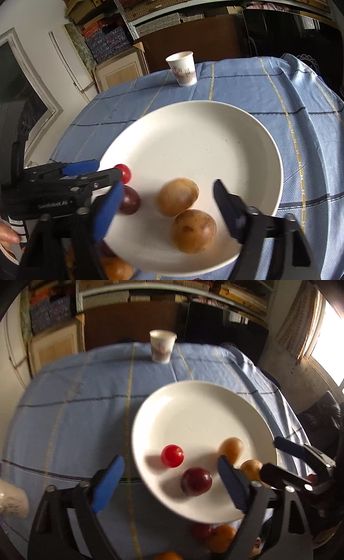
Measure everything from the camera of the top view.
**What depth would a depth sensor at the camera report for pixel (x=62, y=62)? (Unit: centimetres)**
It's about 97.2 centimeters away.

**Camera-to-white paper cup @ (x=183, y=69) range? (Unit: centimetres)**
Looks like 33.3 centimeters.

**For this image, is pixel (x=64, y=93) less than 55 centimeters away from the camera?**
no

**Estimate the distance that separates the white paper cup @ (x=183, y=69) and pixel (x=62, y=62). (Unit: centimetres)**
Roughly 140.5 centimeters in a straight line.

